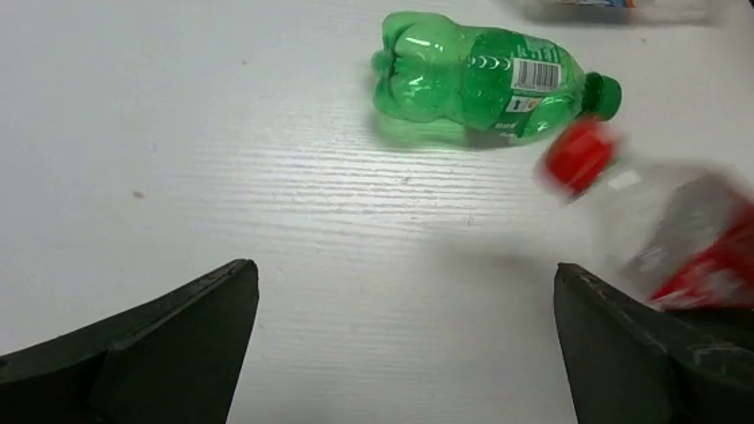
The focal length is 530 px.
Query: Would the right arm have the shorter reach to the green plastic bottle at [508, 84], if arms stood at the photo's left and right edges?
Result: Yes.
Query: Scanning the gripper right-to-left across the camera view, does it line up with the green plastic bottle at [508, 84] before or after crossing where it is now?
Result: Before.
